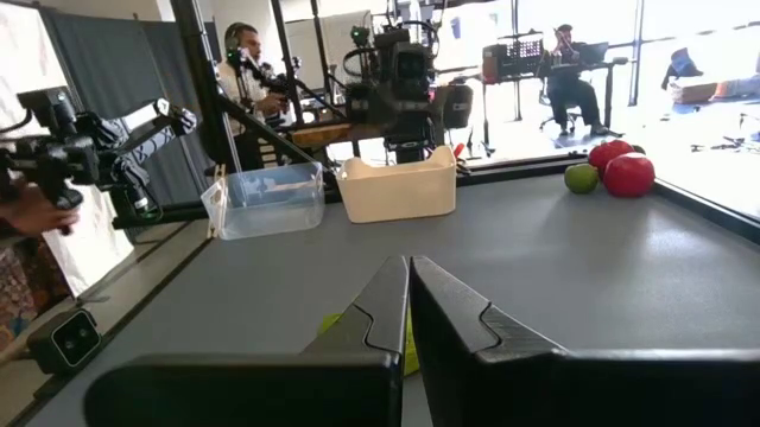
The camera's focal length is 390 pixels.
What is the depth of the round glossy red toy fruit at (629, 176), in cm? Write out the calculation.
Actual span ≈ 6.3 cm
Edge pixels: (629, 153), (629, 196)
Apparent span = 196 - 153 = 43 px
Distance from the camera = focal length * actual span / apparent span = 390 * 6.3 / 43 = 57.1 cm
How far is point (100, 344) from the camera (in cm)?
42.6
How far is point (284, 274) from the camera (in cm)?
52.4
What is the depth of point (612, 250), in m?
0.449
